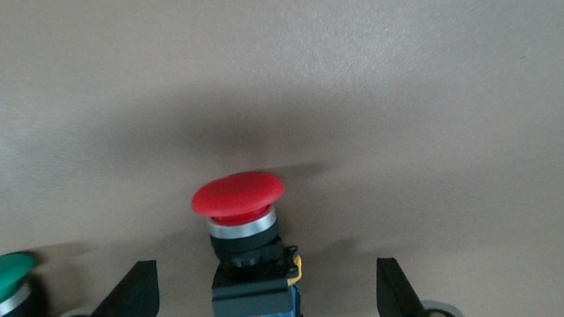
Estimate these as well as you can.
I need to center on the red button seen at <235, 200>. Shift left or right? Left.
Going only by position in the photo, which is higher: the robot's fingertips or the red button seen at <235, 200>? The red button seen at <235, 200>.
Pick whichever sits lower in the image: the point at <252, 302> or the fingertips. The point at <252, 302>.
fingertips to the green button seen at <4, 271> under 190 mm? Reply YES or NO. YES.
